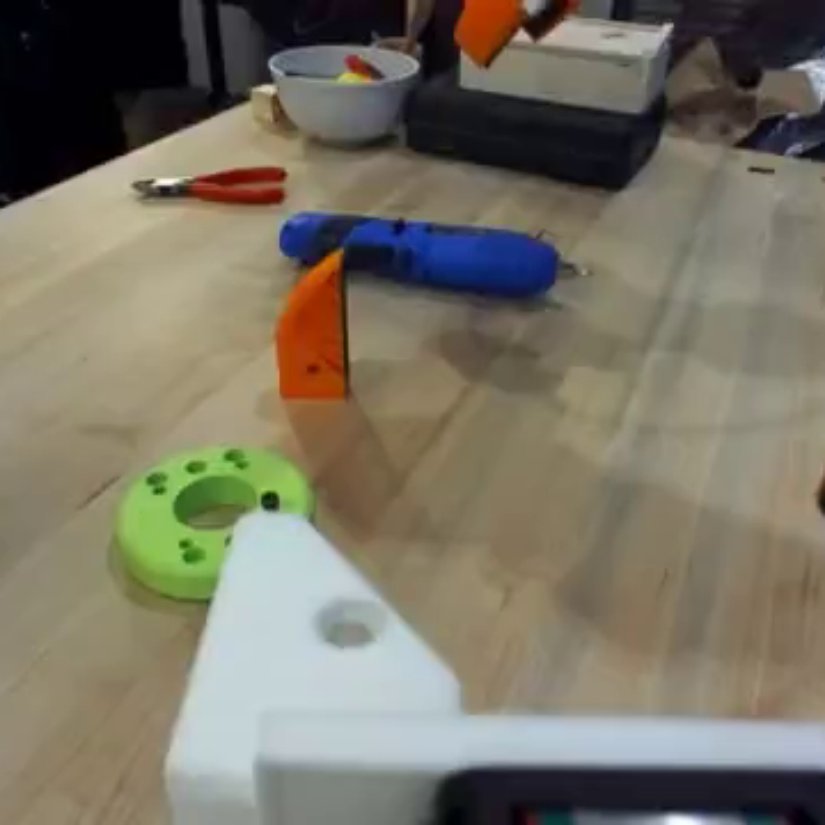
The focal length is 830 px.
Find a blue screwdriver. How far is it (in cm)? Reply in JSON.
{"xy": [470, 260], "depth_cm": 58.3}
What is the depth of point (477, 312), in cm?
58.8
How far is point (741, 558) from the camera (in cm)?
40.3
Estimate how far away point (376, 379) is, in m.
0.513
